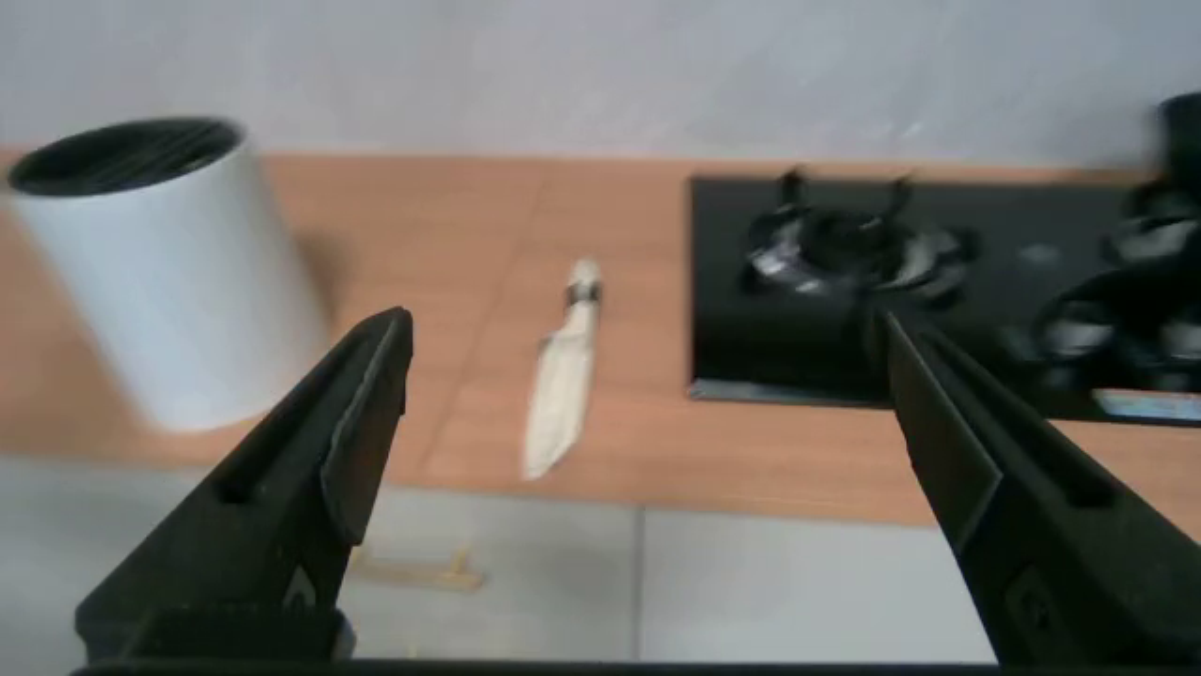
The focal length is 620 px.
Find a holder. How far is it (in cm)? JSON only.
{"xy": [169, 261], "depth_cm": 40.0}
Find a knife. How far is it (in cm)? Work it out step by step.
Position in the image: (562, 370)
Edge pixels: (537, 365), (591, 375)
Span in the image = √((591 − 537)² + (375 − 365)²) = 55 px
Physical span ≈ 4.4 cm
Depth = focal length × physical span / span in the image = 620 × 4.4 / 55 = 49.6 cm
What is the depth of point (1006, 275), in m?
0.597
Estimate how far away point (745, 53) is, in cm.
76.2
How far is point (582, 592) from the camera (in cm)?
38.0
